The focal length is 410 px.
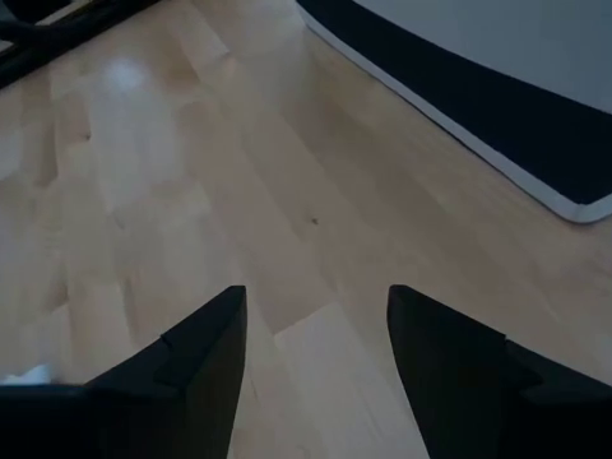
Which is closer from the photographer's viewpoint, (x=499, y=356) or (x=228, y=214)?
(x=499, y=356)

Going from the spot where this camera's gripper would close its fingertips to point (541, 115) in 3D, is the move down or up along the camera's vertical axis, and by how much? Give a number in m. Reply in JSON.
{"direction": "up", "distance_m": 0.071}

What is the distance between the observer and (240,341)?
0.302 feet

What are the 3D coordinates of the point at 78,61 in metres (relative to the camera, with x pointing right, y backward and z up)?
(-0.318, -0.555, 0.234)

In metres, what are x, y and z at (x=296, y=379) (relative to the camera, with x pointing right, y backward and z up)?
(-0.006, -0.225, -0.081)

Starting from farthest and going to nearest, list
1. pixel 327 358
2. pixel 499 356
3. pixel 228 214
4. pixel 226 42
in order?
1. pixel 226 42
2. pixel 228 214
3. pixel 327 358
4. pixel 499 356

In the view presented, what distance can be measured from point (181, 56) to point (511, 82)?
1.295ft

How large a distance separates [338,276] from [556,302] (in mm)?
114

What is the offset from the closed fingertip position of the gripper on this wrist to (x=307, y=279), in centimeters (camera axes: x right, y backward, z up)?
(-0.2, -15.0, -1.2)

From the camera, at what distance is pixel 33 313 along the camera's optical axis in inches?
11.92

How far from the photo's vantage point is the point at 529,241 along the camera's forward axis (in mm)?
238

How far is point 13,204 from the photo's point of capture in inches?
15.55

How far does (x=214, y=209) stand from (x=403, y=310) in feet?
0.80

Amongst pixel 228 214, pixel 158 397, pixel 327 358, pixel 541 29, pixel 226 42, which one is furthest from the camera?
pixel 226 42

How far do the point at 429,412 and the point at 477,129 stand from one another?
210mm

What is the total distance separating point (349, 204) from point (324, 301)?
0.240 ft

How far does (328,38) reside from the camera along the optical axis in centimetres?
39.2

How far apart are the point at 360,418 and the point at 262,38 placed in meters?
0.39

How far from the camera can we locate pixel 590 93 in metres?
0.17

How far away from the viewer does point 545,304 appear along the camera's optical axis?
21.6 centimetres

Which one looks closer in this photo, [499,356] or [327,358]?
[499,356]

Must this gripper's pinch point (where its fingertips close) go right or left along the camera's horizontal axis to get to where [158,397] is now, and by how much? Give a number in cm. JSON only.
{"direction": "left", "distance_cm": 2.1}

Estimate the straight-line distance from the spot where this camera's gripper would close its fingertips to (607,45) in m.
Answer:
0.14

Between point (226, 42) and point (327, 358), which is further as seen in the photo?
point (226, 42)

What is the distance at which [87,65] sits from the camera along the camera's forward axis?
537mm

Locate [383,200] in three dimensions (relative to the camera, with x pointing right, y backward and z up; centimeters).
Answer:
(5.1, -28.0, 1.9)

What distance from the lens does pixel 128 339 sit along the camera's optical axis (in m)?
0.27
